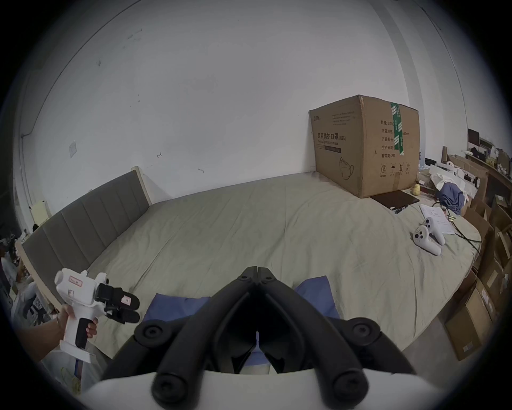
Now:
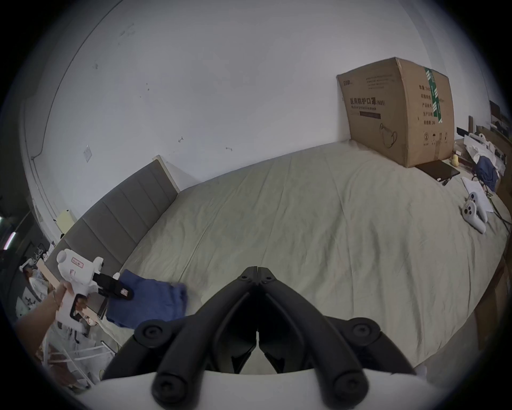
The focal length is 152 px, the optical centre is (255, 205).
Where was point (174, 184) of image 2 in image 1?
[147, 196]
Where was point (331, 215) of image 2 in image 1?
[274, 237]
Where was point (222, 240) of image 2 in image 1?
[179, 251]
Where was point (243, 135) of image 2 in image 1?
[215, 159]
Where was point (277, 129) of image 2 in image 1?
[247, 157]
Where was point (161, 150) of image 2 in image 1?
[140, 162]
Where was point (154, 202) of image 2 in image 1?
[126, 211]
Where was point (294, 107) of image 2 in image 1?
[264, 138]
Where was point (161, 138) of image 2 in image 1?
[142, 151]
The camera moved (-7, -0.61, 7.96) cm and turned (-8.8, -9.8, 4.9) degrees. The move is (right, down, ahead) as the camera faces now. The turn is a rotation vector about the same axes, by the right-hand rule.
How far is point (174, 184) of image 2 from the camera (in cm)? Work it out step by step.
Match in image 1: (147, 196)
Lens distortion: too large to triangulate
Depth ≈ 121.2 cm
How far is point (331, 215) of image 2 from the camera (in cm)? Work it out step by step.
Match in image 1: (274, 237)
Lens distortion: too large to triangulate
Depth ≈ 41.1 cm
